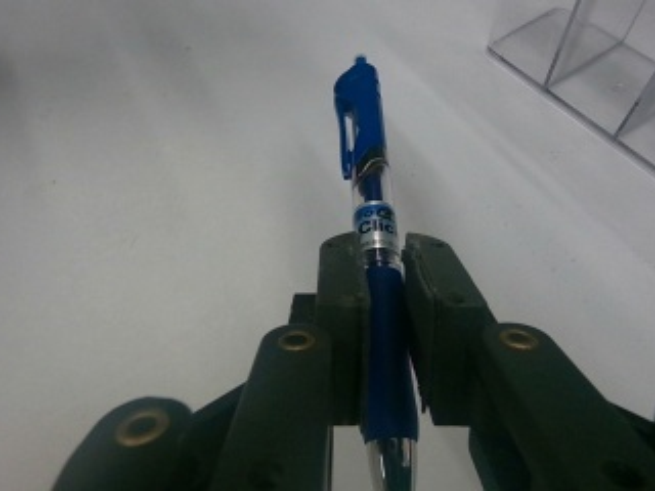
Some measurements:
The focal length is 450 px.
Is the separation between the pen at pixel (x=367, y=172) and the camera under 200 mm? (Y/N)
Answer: Y
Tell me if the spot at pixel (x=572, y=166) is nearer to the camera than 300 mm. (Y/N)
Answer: Y
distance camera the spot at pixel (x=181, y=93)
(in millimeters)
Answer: 241 mm
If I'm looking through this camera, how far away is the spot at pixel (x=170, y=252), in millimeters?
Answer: 192 mm
